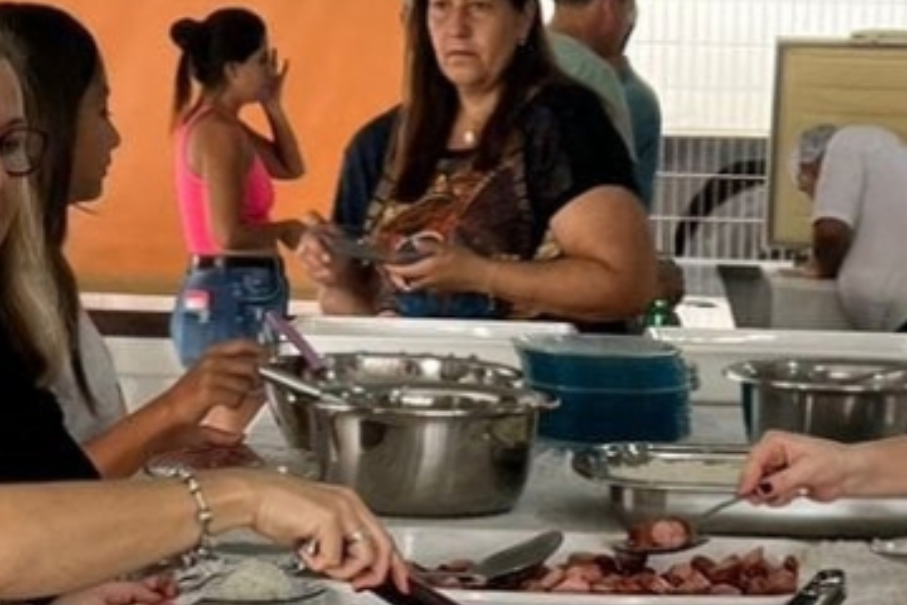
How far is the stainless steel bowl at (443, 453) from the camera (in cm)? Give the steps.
Edge pixels: (314, 445), (537, 445)
True span ≈ 30.9 cm
Span in the image = 537 − 314 = 223 px
Focal length ≈ 1880 px
Distance = focal length × true span / span in the image = 1880 × 30.9 / 223 = 260.5 cm
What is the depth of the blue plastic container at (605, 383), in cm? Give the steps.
Edge pixels: (526, 378), (695, 373)
True span ≈ 28.2 cm
Span in the image = √((695 − 526)² + (378 − 373)²) = 169 px
Distance = focal length × true span / span in the image = 1880 × 28.2 / 169 = 313.7 cm
